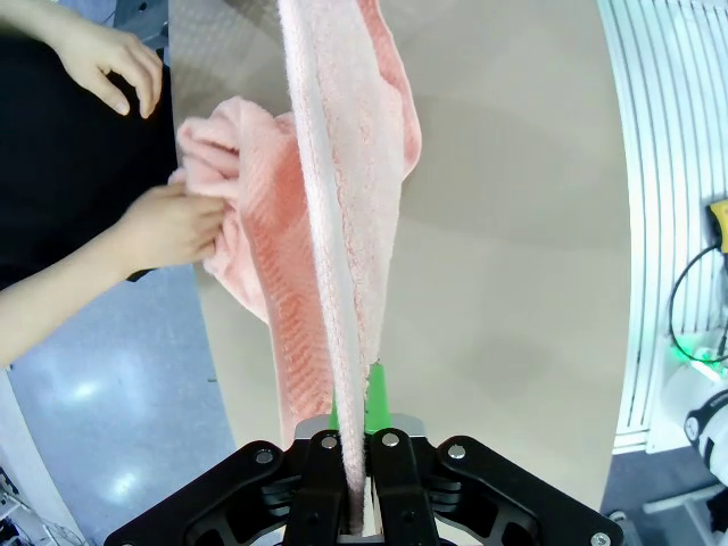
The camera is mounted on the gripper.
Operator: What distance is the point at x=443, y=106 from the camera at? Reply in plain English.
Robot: The estimated depth of the point at x=443, y=106 from the camera is 45.5 cm.
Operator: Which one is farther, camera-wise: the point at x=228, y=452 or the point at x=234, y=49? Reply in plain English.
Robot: When the point at x=228, y=452 and the point at x=234, y=49 are compared by camera distance, the farther is the point at x=228, y=452.
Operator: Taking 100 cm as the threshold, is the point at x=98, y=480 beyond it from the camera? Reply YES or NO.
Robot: YES.
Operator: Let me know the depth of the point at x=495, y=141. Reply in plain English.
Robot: Seen from the camera, the point at x=495, y=141 lies at a depth of 45.1 cm.
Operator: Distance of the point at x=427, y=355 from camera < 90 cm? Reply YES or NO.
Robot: YES.
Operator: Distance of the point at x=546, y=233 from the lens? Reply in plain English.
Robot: The estimated depth of the point at x=546, y=233 from the camera is 46.1 cm.
